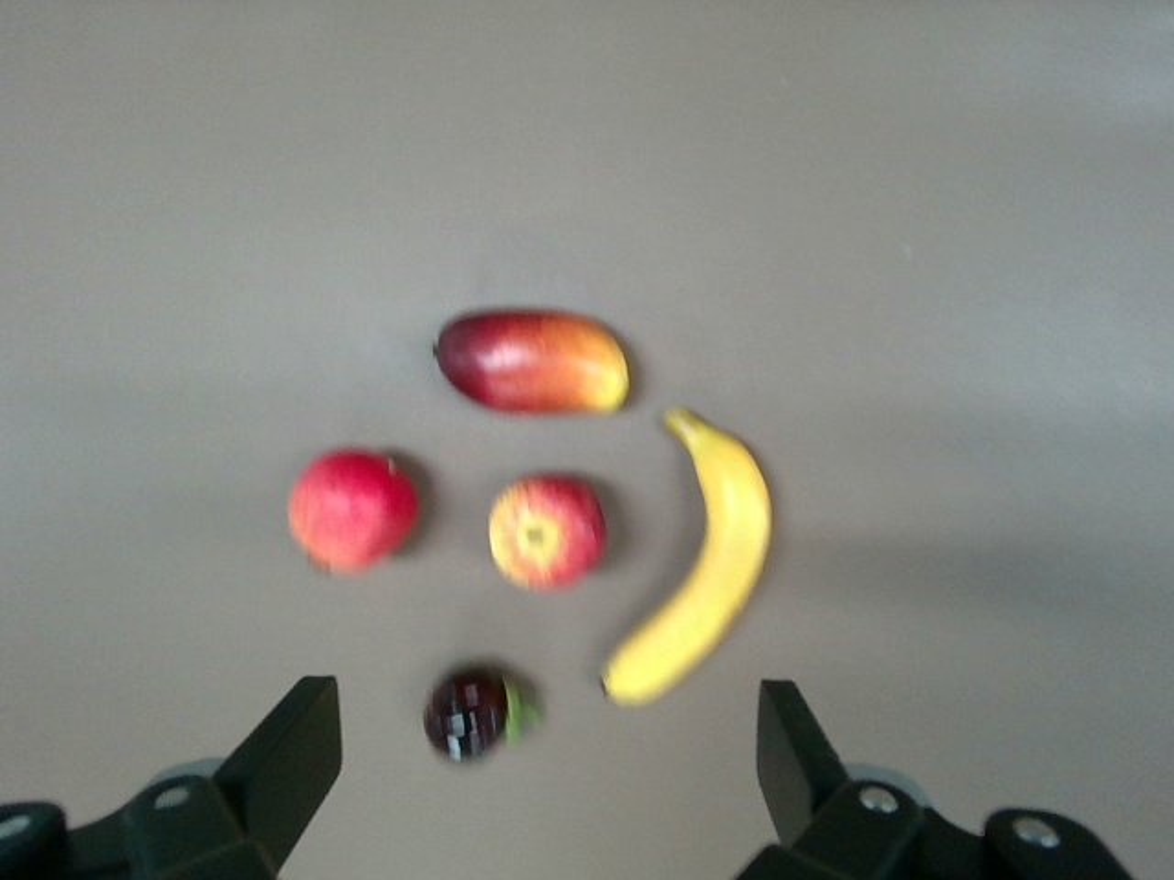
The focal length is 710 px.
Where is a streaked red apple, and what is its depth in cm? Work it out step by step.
Pixel: (353, 503)
Edge pixels: (301, 544), (401, 469)
Apparent span = √((401 − 301)² + (544 − 469)²) = 125 px
Real span ≈ 7.8 cm
Depth = focal length × real span / apparent span = 710 × 7.8 / 125 = 44.3 cm
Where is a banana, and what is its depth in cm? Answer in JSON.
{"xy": [686, 627], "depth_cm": 43.7}
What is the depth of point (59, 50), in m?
0.52
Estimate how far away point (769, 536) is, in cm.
46.1
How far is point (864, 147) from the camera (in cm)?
42.9
